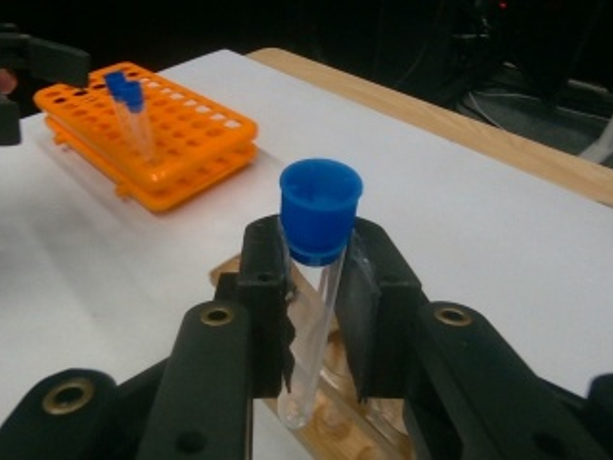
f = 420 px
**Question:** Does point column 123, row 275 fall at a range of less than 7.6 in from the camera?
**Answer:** nope

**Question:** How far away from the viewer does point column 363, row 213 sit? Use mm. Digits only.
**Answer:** 367

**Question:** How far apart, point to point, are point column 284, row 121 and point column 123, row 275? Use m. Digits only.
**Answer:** 0.262

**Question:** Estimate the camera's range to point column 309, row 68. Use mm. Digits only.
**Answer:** 641

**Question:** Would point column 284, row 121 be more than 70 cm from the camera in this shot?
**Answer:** nope

